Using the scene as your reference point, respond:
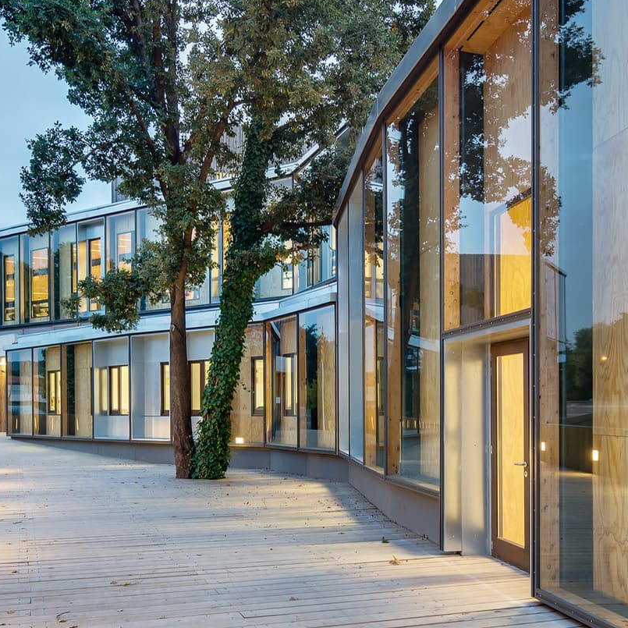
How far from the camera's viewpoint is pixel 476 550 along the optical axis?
29.0 feet

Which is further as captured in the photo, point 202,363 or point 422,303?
point 202,363

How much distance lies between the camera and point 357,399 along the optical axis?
13650 mm

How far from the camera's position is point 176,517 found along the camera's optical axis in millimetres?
12233

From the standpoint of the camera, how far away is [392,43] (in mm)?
14548

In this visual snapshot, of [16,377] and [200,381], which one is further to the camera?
[16,377]

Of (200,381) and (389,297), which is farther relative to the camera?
(200,381)

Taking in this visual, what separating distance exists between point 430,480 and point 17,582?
12.6ft

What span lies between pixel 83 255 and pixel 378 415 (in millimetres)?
18337

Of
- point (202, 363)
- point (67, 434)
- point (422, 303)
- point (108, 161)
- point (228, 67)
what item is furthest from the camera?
point (67, 434)

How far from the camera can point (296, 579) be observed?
7.95 m

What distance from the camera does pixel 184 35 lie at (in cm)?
1483

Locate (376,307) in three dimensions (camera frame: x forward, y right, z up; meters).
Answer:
(12.06, 0.76, 0.12)

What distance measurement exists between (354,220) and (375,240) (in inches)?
68.0

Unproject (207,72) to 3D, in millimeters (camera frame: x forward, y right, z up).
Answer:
(13517, -1517, 3444)

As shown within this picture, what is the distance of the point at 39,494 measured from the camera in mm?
15104

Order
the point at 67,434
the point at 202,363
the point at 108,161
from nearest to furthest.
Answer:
the point at 108,161, the point at 202,363, the point at 67,434

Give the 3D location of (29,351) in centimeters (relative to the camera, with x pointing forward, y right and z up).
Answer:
(3163, -900, -105)

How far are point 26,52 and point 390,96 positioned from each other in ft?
25.1

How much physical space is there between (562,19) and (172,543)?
20.9ft

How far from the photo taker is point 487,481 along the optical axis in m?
8.78

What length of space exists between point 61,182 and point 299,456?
6664mm

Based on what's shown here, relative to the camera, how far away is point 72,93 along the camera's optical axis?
1542 centimetres
